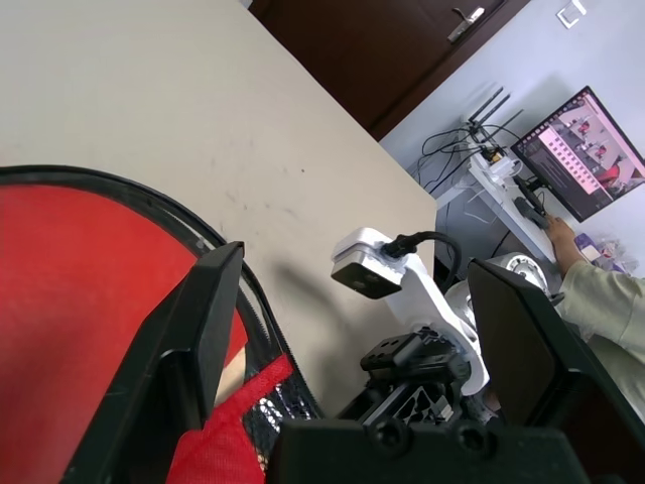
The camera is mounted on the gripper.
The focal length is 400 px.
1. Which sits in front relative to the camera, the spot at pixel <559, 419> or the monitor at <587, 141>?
Of the monitor at <587, 141> and the spot at pixel <559, 419>, the one nearer the lens is the spot at pixel <559, 419>.
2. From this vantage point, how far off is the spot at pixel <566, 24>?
From where the picture was taken, the spot at pixel <566, 24> is about 1.76 m away.
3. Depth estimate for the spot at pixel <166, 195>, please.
In camera coordinates, the spot at pixel <166, 195> has a depth of 0.28 m.
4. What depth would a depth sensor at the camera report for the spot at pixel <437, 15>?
From where the picture was taken, the spot at pixel <437, 15> is about 1.88 m away.
